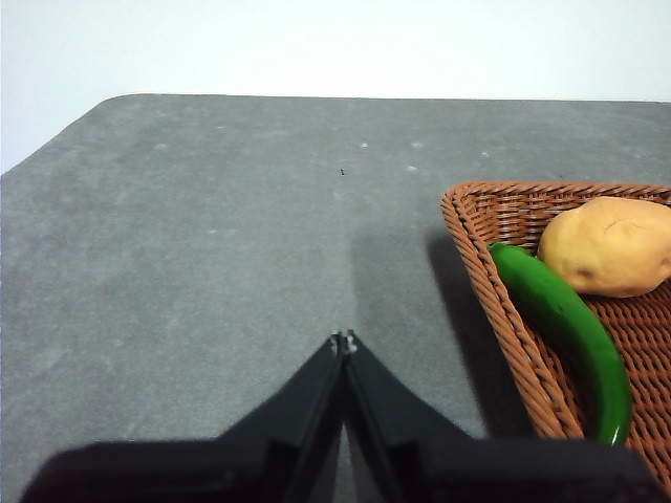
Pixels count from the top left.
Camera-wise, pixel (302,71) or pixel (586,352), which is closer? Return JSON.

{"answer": "pixel (586,352)"}

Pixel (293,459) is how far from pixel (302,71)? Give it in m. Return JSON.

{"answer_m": 0.689}

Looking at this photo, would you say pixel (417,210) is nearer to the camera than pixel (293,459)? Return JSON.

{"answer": false}

